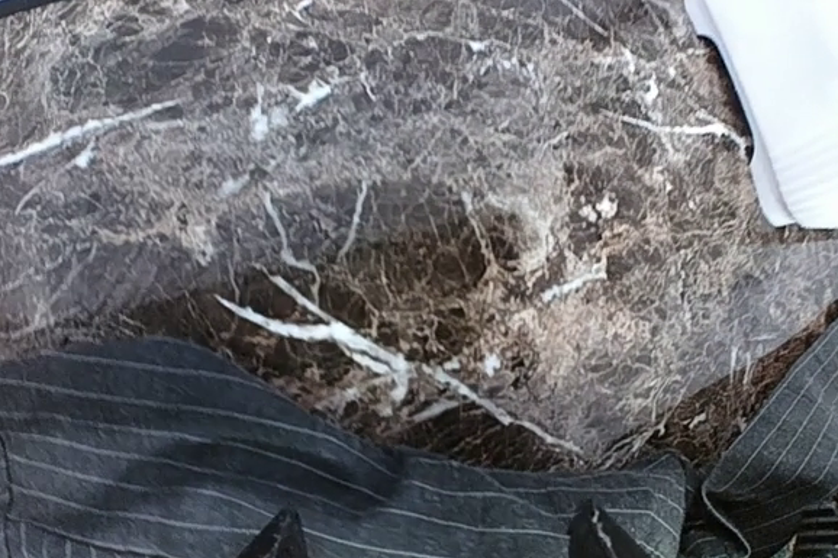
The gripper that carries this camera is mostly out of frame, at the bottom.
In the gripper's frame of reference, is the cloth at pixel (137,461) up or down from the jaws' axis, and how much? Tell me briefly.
You'd move 27 millimetres down.
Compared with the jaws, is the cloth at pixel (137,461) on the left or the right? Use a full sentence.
To bring the tool in line with the cloth at pixel (137,461), nudge it left.
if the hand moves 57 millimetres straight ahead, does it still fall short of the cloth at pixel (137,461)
no
